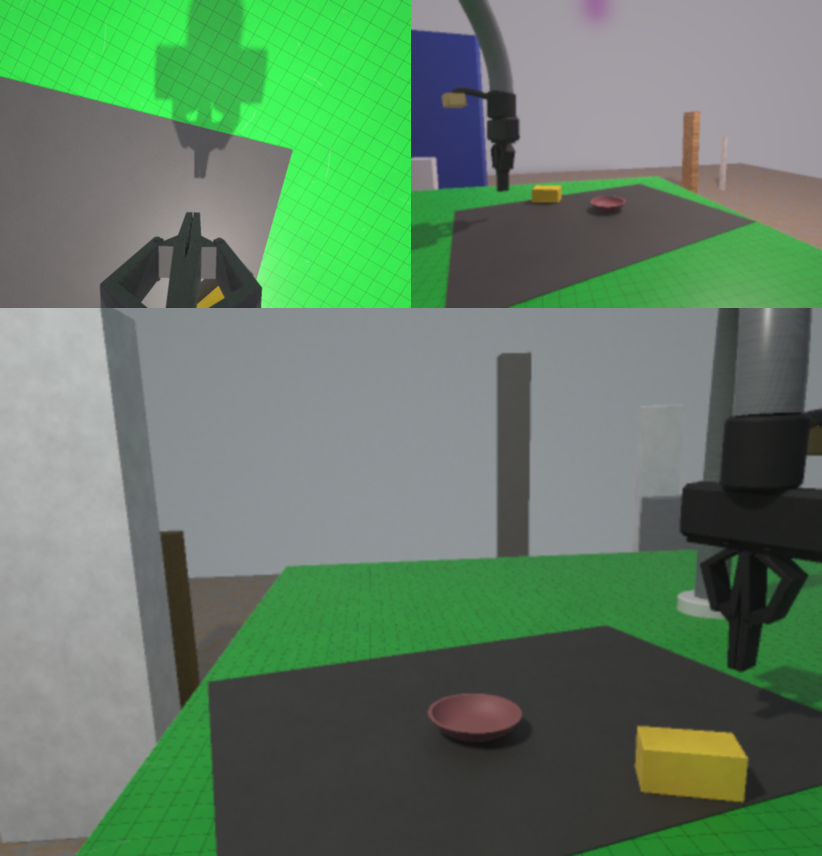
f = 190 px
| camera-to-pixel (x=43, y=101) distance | 9.0 in. |
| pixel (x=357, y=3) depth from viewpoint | 8.4 in. |
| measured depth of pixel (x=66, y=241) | 9.3 in. |
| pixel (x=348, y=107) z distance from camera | 8.6 in. |
